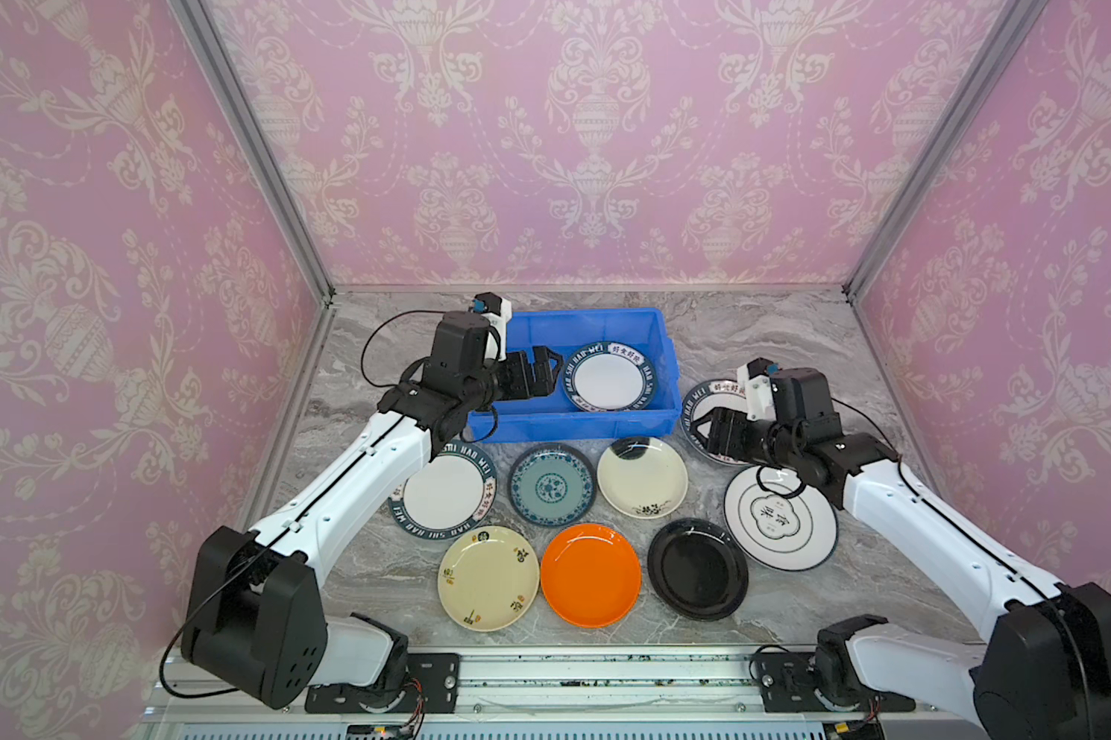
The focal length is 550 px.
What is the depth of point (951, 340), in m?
0.981
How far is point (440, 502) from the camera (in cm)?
91.7
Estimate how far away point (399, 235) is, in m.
1.173
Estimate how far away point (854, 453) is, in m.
0.600
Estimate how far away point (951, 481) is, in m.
0.972
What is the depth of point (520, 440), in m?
0.989
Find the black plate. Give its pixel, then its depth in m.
(699, 571), 1.136 m
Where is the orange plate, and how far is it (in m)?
(590, 574), 0.830 m
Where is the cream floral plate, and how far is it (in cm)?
(488, 576), 84.8 cm
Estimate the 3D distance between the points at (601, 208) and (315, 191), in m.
0.563
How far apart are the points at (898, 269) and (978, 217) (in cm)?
21.6
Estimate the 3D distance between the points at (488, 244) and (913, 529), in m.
0.908
